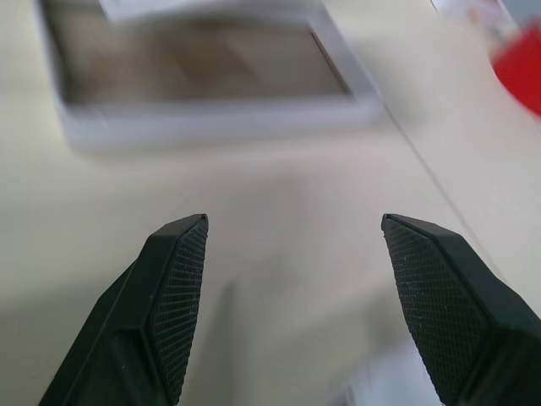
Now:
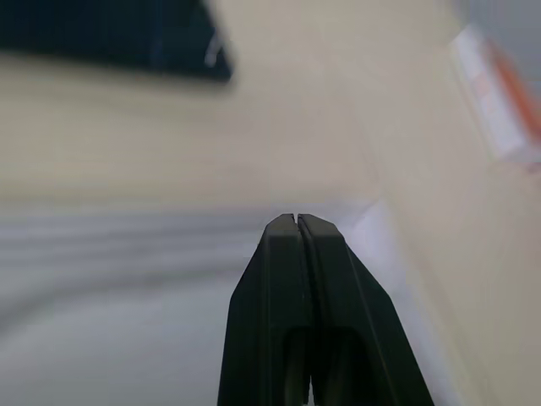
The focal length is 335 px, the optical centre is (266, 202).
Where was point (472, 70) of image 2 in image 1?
out of view
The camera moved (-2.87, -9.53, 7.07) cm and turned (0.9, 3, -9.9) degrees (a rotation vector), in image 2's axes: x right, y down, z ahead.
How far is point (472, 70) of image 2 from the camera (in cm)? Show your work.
Match in image 1: out of view, so can't triangulate
Estimated depth ≈ 37.1 cm
